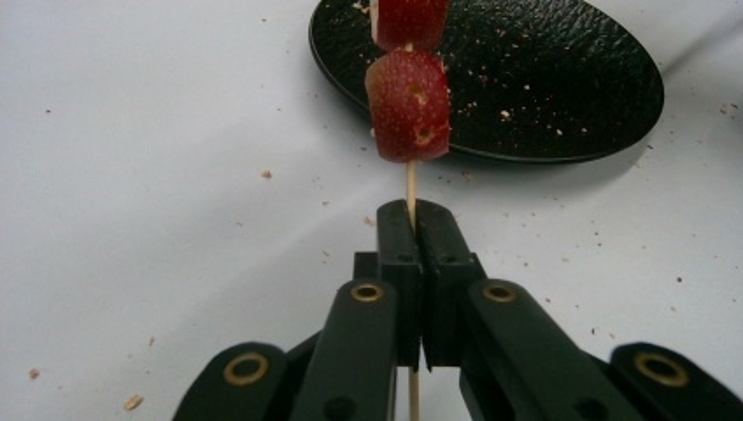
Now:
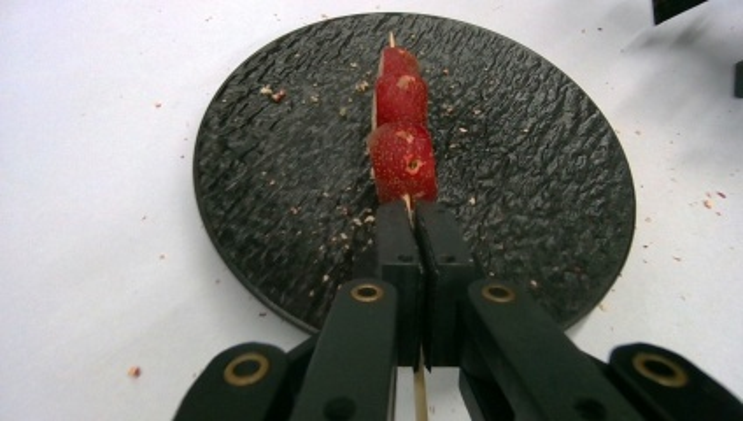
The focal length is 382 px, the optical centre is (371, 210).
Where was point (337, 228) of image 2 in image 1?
hidden
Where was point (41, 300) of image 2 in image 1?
[188, 128]
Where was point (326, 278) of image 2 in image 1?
hidden
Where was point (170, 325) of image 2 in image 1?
[291, 150]
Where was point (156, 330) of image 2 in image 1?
[280, 152]
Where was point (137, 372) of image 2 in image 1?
[268, 175]
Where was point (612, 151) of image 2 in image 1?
[641, 57]
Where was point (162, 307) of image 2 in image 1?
[283, 139]
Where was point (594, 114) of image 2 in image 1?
[625, 35]
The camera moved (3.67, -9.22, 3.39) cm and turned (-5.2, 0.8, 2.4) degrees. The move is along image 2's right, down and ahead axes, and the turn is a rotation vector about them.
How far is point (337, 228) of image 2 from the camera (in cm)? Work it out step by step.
Same point in image 1: hidden, so can't triangulate
Depth: about 16.9 cm
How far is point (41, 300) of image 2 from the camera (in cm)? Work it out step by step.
Same point in image 1: (188, 128)
Lens distortion: small
With the camera's turn undone = (188, 128) rotated by (5.2, -0.8, -2.4) degrees = (173, 98)
Parallax in y = 98 - 300 = -202 px
Pixels from centre = 98 - 210 = -112 px
Depth = (focal length * move down - pixels from centre * move ahead) / parallax = (382 * (-9.22) - (-112) * 3.39) / (-202) = (-3522.04 - (-379.68)) / (-202) = -3142.36 / (-202) = 15.6 cm
